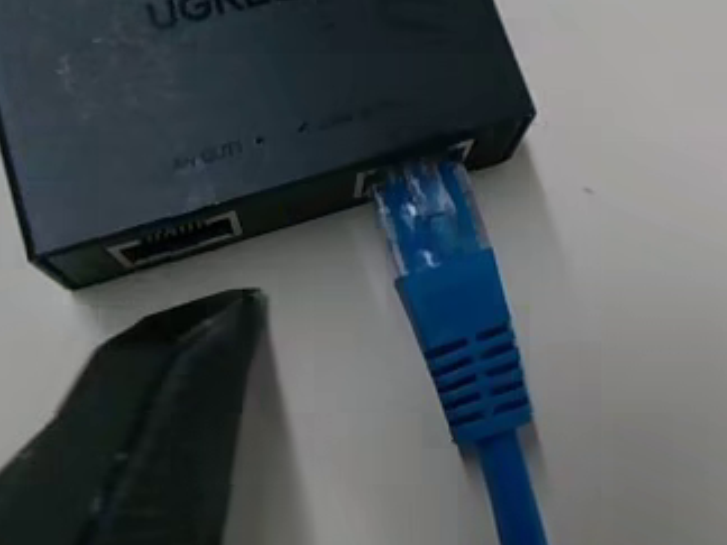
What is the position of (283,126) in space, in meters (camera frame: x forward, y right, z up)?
(0.094, -0.008, 0.015)

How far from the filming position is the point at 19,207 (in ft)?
0.298

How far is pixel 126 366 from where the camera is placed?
0.079 m

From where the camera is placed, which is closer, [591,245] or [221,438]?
[221,438]

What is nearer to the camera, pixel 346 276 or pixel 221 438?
pixel 221 438

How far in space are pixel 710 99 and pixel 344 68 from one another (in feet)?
0.168

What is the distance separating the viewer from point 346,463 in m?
0.102

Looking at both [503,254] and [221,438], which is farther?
[503,254]

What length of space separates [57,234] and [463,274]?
4.2 cm

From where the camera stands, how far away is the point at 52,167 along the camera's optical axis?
0.091 metres

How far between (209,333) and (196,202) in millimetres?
14

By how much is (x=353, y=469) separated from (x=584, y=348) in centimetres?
3.1

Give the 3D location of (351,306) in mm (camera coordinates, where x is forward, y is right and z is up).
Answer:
(107, -1, -4)

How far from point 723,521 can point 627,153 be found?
0.153 feet

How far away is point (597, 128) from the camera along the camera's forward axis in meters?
0.112

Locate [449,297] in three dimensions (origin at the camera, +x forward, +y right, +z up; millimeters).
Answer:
(96, 10, -3)

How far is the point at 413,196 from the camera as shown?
9.8cm

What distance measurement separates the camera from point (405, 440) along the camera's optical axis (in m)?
0.103

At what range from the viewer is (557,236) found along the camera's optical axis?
0.109 metres

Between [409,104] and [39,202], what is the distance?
3.9 cm

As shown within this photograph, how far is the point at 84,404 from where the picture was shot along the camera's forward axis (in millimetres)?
74
